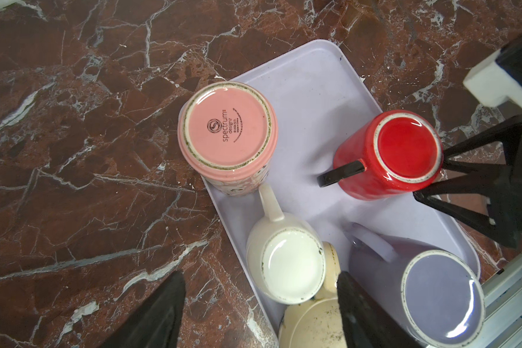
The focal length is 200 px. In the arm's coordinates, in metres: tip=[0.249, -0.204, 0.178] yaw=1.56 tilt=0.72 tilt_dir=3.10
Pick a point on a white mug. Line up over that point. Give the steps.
White mug: pixel (284, 246)
Going straight down, the gripper lands at: (259, 262)
Error right in the image ≈ 0.021 m
Error up in the image ≈ 0.011 m
Image right, in the arm's axes = (cos(yaw), sin(yaw)) = (cos(1.56), sin(1.56)) = (0.011, 1.000)
Image up, in the arm's axes = (-sin(yaw), cos(yaw)) = (-1.000, 0.011)
Move = error right · image right + error up · image up = 0.021 · (0.011, 1.000) + 0.011 · (-1.000, 0.011) = (-0.011, 0.021) m
Target = tip + move = (0.249, -0.204) + (-0.011, 0.021) = (0.238, -0.183) m
Distance to move = √((-0.011)² + 0.021²) = 0.024 m
Lined up to begin with (within 0.02 m)? 0.024 ≥ 0.02, so no
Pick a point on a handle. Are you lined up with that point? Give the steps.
Handle: pixel (359, 234)
Going straight down, the gripper lands at: (259, 262)
Error right in the image ≈ 0.108 m
Error up in the image ≈ 0.017 m
Image right, in the arm's axes = (cos(yaw), sin(yaw)) = (cos(1.56), sin(1.56)) = (0.011, 1.000)
Image up, in the arm's axes = (-sin(yaw), cos(yaw)) = (-1.000, 0.011)
Move = error right · image right + error up · image up = 0.108 · (0.011, 1.000) + 0.017 · (-1.000, 0.011) = (-0.016, 0.108) m
Target = tip + move = (0.249, -0.204) + (-0.016, 0.108) = (0.233, -0.096) m
Distance to move = √((-0.016)² + 0.108²) = 0.109 m
Lined up (within 0.02 m)? 0.109 ≥ 0.02, so no
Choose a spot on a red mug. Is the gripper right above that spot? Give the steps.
Red mug: pixel (388, 160)
Going straight down, the gripper lands at: (259, 262)
Error right in the image ≈ 0.132 m
Error up in the image ≈ 0.086 m
Image right, in the arm's axes = (cos(yaw), sin(yaw)) = (cos(1.56), sin(1.56)) = (0.011, 1.000)
Image up, in the arm's axes = (-sin(yaw), cos(yaw)) = (-1.000, 0.011)
Move = error right · image right + error up · image up = 0.132 · (0.011, 1.000) + 0.086 · (-1.000, 0.011) = (-0.085, 0.133) m
Target = tip + move = (0.249, -0.204) + (-0.085, 0.133) = (0.164, -0.071) m
Distance to move = √((-0.085)² + 0.133²) = 0.158 m
Lined up (within 0.02 m)? 0.158 ≥ 0.02, so no
